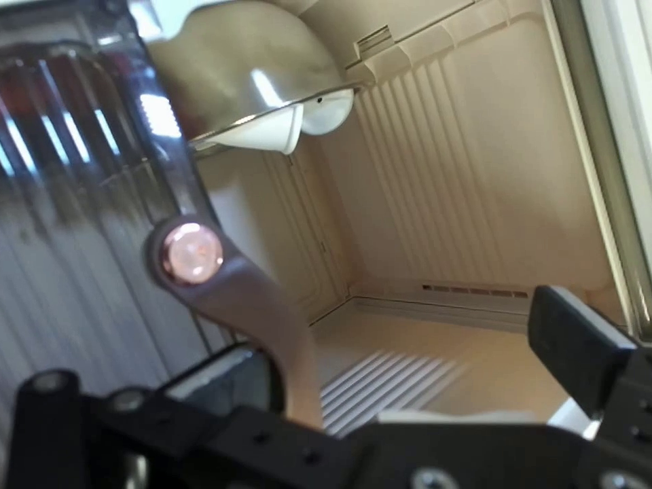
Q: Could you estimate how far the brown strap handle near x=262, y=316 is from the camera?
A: About 13 cm from the camera.
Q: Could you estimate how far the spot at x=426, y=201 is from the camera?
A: About 40 cm from the camera.
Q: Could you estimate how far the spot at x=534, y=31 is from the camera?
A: About 27 cm from the camera.
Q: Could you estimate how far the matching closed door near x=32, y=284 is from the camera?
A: About 11 cm from the camera.
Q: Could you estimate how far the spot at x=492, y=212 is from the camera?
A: About 35 cm from the camera.
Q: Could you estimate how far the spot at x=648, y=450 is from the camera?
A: About 8 cm from the camera.
